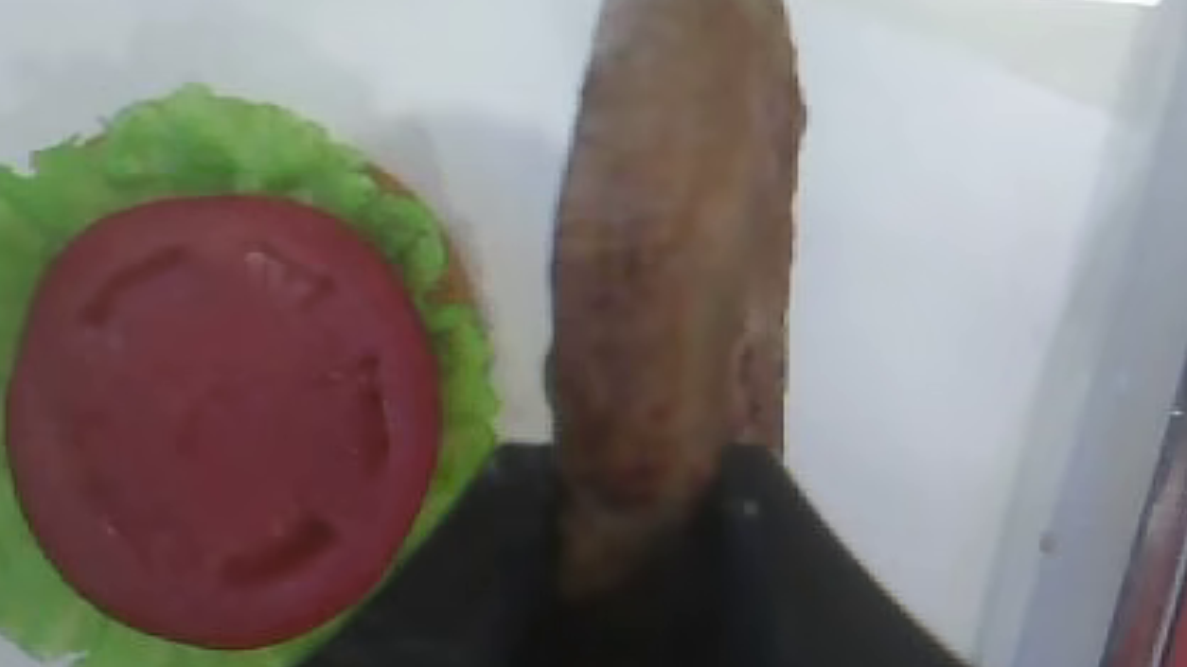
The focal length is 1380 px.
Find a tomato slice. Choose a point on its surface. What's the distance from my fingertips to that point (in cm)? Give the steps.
Where the fingertips would meet: pixel (633, 550), depth ≈ 12.2 cm
Tomato slice: pixel (222, 401), depth ≈ 25.2 cm
Ahead = object depth − fingertip depth = 25.2 − 12.2 = 13.0 cm
Right of the fingertips ≈ -7.5 cm
Down from the fingertips ≈ -0.1 cm
Distance = √(ahead² + right² + down²) = √(13.0² + (-7.5)² + (-0.1)²) = 15.0 cm
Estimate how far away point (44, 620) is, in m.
0.267
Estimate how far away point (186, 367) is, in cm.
25.2
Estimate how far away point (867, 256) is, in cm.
26.8
